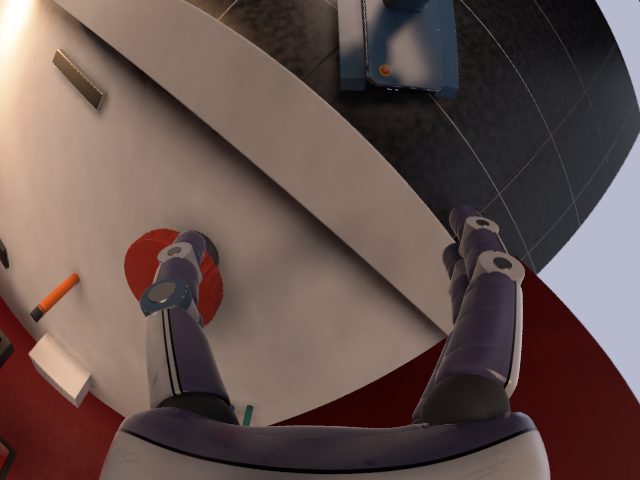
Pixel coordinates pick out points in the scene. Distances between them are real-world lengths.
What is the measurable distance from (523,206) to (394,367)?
152.9cm

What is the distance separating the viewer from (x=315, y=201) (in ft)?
0.718

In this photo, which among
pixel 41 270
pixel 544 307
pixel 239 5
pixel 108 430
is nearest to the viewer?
pixel 41 270

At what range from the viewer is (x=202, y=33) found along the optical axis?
151mm

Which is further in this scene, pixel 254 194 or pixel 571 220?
pixel 571 220

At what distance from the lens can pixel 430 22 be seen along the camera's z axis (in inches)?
26.30

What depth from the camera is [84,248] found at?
1.024ft

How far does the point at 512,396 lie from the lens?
2.815 feet

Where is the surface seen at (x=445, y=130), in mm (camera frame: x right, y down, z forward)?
(648, -565, 1107)

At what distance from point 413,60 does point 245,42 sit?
90.6 cm

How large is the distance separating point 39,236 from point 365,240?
670 mm

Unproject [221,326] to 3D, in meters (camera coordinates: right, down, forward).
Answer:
(-0.156, 0.137, 0.362)

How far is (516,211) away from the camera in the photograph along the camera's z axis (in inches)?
50.06

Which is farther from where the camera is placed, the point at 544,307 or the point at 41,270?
the point at 544,307

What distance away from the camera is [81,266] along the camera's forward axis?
0.331 metres

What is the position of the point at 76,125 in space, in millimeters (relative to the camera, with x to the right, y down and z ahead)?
(-361, -170, 220)

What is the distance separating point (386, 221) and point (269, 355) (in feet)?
0.996

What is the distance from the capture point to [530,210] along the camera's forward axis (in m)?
1.261

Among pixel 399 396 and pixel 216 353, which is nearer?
pixel 216 353

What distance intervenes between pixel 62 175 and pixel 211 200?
12.22 inches

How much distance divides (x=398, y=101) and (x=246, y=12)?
0.906 meters

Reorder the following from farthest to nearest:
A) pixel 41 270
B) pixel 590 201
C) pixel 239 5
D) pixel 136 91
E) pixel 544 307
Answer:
pixel 590 201 > pixel 544 307 > pixel 239 5 > pixel 41 270 > pixel 136 91

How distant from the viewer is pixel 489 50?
2.860 feet
